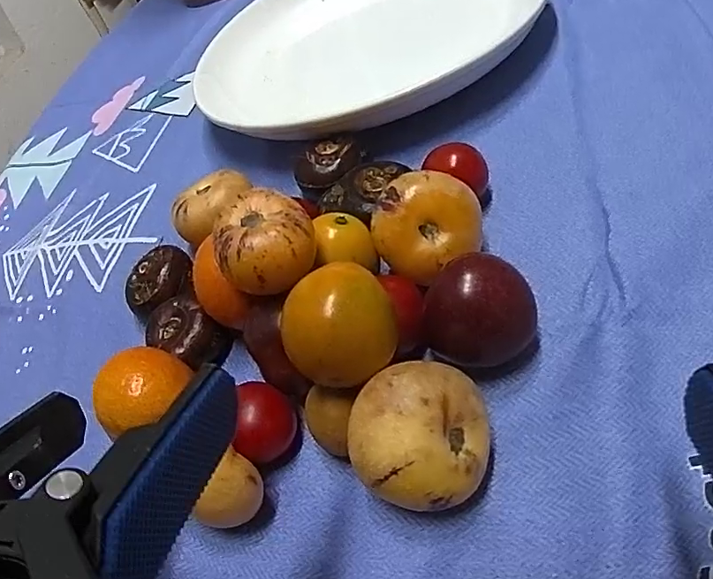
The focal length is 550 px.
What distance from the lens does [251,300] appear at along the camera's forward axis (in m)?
0.205

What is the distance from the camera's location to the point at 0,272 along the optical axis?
0.376 m

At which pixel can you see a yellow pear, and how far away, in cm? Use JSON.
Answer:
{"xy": [418, 432], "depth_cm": 14.8}

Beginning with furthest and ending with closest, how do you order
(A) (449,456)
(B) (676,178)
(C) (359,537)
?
(B) (676,178) > (C) (359,537) > (A) (449,456)

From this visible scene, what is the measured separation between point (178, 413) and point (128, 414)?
0.355ft

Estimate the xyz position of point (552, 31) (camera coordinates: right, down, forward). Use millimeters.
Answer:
(122, -165, 303)

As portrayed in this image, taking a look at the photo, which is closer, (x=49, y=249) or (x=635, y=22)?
(x=635, y=22)

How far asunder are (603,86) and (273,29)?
27.5 cm

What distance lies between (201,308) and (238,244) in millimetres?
63

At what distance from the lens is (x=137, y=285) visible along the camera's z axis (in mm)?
264

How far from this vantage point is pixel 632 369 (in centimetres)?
16.8

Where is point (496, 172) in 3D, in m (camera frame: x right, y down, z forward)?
(0.066, -0.055, 0.247)

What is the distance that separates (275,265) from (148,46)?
50.7cm

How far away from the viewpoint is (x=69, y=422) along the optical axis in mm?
150

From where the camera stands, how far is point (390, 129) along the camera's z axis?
294 millimetres

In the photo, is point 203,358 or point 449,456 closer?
point 449,456

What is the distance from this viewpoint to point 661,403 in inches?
6.17

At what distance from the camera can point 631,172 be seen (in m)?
0.217
